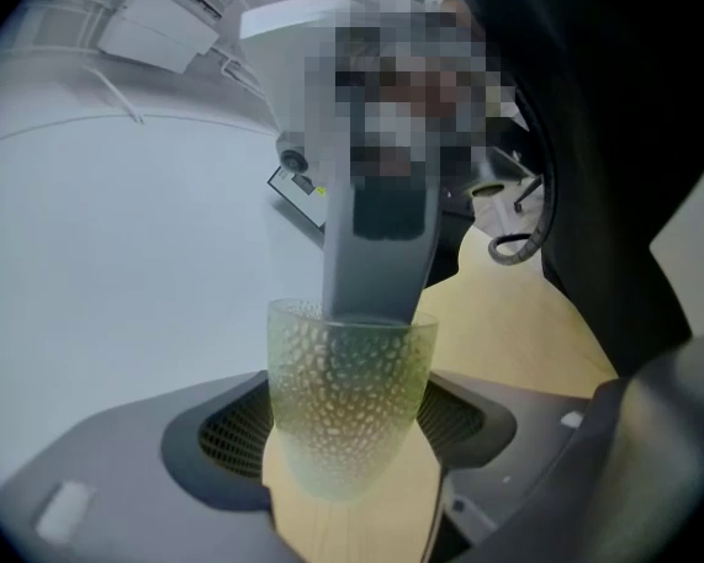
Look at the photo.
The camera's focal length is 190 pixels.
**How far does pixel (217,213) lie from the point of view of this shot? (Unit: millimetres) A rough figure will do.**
624 mm.

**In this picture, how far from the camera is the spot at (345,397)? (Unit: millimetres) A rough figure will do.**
57 mm.

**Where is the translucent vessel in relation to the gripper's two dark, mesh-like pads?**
The vessel is between the two mesh-like pads.

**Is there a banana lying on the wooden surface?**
No, there is no banana on the wooden surface.

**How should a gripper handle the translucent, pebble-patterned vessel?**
Gently, with a light, even squeeze.

